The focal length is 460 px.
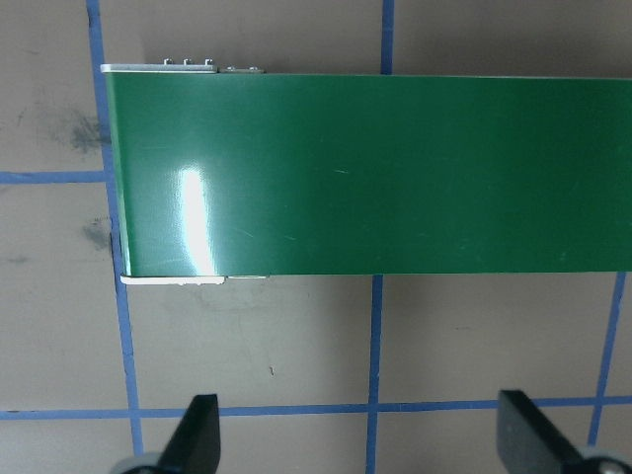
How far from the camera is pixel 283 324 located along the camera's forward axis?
0.442 meters

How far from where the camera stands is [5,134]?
1.280ft

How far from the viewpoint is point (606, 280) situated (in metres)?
0.451

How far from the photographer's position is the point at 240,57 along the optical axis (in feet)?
1.263

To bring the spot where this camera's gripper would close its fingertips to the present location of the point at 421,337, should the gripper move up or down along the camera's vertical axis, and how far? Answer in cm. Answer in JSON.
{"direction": "down", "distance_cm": 4.2}

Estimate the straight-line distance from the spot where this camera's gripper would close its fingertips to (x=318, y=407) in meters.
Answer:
0.326

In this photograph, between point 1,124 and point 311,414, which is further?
point 311,414

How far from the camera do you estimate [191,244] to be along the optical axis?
1.142 feet

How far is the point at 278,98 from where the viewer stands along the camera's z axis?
33.0 cm

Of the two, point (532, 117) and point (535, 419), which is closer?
point (535, 419)

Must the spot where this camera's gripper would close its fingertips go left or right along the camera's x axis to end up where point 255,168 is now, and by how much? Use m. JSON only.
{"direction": "left", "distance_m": 0.060}

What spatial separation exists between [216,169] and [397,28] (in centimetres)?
19.6

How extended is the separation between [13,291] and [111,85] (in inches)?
9.17

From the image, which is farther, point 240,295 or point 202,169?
point 240,295

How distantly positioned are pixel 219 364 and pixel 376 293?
0.554 ft

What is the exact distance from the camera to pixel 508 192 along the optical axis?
354 millimetres

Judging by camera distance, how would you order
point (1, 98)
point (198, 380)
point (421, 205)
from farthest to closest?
1. point (198, 380)
2. point (1, 98)
3. point (421, 205)

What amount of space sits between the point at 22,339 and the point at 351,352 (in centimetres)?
31.5

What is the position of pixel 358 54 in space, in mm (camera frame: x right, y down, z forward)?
(33, -155, 389)

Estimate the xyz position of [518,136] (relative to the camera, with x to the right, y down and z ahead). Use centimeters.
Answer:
(15.0, -7.5, 34.5)

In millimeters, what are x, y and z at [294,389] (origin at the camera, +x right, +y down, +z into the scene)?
(-26, 154, 458)

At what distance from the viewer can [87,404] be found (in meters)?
0.452

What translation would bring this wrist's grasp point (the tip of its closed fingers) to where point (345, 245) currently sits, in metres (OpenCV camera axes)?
(0.007, -0.051, 0.194)

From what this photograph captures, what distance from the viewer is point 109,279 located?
0.424 m

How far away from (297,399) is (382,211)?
0.226 meters

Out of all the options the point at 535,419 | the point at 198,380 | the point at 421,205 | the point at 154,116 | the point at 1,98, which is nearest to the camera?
the point at 535,419

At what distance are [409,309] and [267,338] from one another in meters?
0.141
